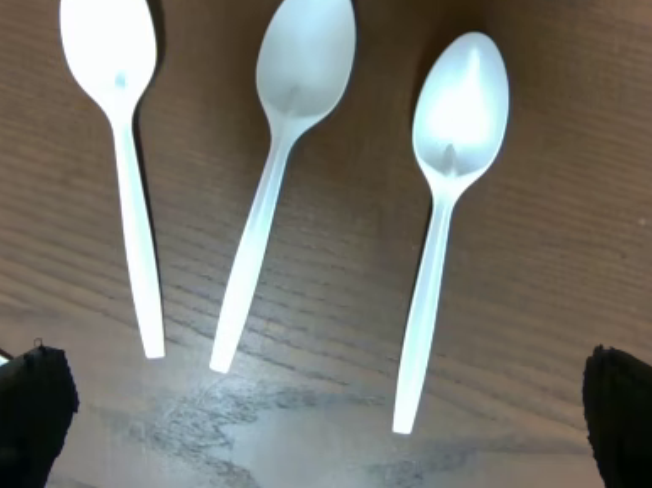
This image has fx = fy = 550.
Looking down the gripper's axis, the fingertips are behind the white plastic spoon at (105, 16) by 157 millimeters.
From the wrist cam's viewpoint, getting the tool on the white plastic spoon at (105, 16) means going up.
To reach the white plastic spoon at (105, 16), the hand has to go left.
